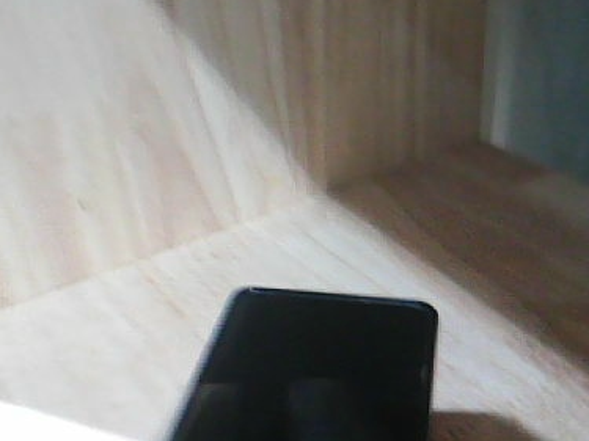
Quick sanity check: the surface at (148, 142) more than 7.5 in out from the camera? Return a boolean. True
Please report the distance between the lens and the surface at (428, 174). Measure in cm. Approx. 40.4 cm
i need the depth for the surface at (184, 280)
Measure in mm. Approx. 332 mm
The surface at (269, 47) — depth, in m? Approx. 0.333 m
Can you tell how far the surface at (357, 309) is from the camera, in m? Approx. 0.201 m
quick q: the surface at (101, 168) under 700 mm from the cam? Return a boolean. True
